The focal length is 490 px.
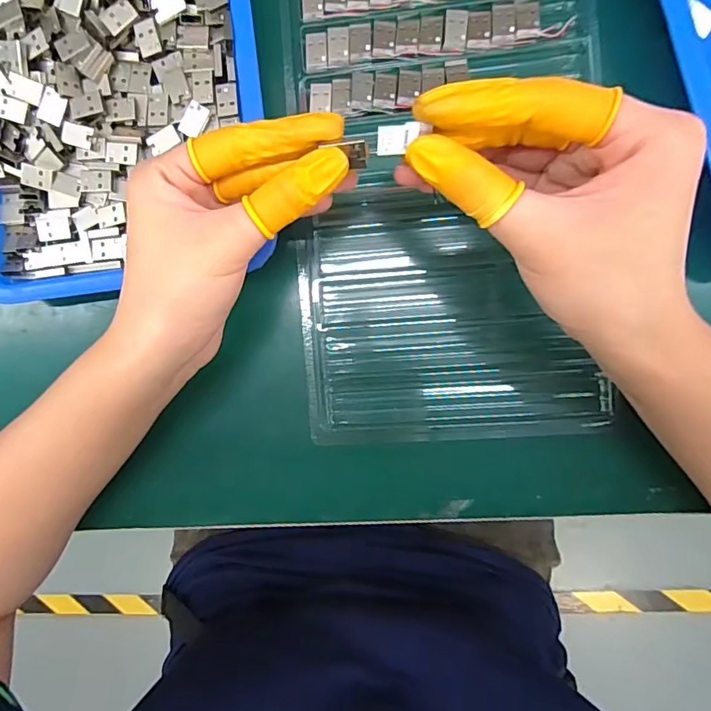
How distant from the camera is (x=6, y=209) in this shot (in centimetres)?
25.5

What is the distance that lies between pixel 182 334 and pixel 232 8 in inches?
7.08

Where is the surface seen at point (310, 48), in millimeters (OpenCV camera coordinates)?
(-26, -170, 261)

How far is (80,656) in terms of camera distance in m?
1.053

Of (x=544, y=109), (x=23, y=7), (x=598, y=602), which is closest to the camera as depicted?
(x=544, y=109)

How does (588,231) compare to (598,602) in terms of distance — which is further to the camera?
(598,602)

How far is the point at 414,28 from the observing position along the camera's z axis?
26.2 centimetres

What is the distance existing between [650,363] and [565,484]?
114mm

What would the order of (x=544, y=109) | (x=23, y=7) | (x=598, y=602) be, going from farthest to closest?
(x=598, y=602) > (x=23, y=7) > (x=544, y=109)

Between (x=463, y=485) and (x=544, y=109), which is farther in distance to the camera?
(x=463, y=485)

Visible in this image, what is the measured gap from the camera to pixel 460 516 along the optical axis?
28.9cm

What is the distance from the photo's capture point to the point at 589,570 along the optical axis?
1114mm

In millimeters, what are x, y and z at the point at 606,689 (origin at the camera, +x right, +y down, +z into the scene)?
(466, 635, 1050)

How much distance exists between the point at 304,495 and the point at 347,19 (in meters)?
0.266

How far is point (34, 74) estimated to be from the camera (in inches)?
9.38

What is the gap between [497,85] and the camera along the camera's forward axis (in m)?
0.173

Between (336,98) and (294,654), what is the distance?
1.024 ft

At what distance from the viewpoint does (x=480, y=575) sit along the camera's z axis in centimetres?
43.9

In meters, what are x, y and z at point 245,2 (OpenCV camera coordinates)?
(-0.058, -0.185, 0.242)

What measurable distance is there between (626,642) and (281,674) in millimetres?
1045

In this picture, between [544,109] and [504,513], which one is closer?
[544,109]

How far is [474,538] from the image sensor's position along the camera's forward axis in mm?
467

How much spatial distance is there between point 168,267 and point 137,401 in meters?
0.062
